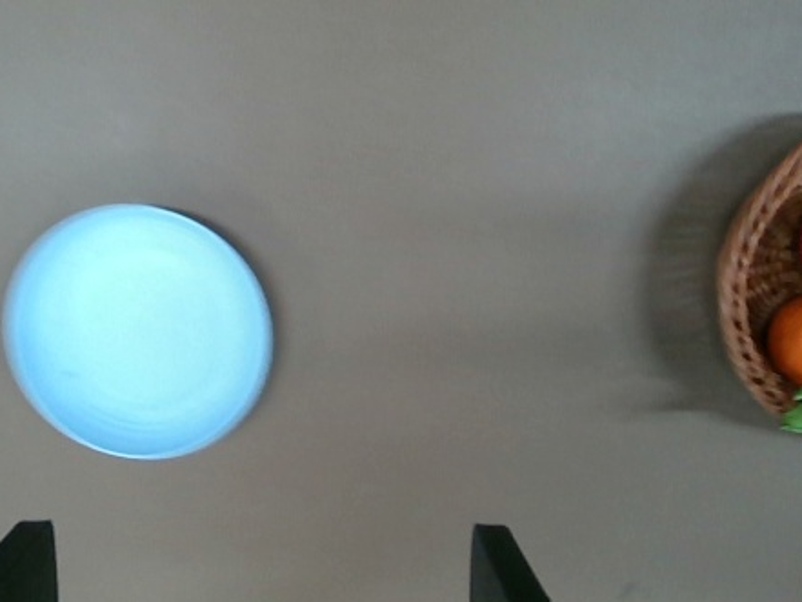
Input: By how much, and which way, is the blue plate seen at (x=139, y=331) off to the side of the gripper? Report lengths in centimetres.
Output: 12.3 left
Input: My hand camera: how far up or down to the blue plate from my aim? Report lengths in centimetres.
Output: 0.2 up
